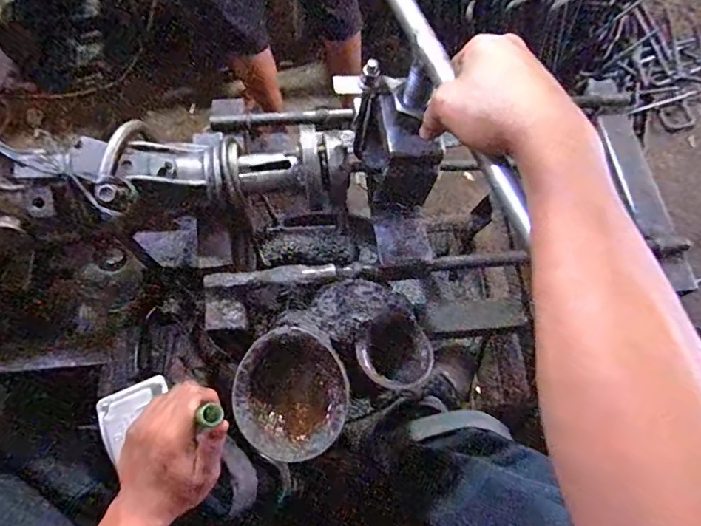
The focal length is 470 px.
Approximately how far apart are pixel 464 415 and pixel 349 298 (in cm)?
36.5

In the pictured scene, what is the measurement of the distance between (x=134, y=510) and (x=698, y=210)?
66.95 inches

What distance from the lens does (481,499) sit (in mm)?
548

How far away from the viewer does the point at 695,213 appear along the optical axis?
4.804 ft

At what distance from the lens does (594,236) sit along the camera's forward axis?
0.250 m

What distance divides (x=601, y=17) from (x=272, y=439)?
5.052 ft

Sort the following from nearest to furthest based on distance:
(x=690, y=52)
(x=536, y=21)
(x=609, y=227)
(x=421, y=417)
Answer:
(x=609, y=227)
(x=421, y=417)
(x=536, y=21)
(x=690, y=52)

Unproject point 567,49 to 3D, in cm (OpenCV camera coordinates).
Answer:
(64.9, -64.0, 139.3)

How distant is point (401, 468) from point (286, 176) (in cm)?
45.4

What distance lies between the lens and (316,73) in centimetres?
152.5

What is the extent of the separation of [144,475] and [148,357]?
0.497 ft

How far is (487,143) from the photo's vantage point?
29.8cm

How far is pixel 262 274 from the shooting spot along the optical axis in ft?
1.587

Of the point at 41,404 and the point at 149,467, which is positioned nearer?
the point at 149,467

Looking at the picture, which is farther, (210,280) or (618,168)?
(618,168)

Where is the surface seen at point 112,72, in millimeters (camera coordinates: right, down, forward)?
(-754, -604, 1479)

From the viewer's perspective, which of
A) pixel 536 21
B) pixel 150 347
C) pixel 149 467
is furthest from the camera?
pixel 536 21

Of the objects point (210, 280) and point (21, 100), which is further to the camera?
point (21, 100)

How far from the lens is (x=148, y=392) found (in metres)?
0.481

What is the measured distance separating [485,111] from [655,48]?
170.4 centimetres

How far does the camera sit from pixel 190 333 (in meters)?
0.547

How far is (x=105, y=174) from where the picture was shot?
16.71 inches

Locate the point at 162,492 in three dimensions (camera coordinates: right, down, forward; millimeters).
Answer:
(-168, 205, 415)
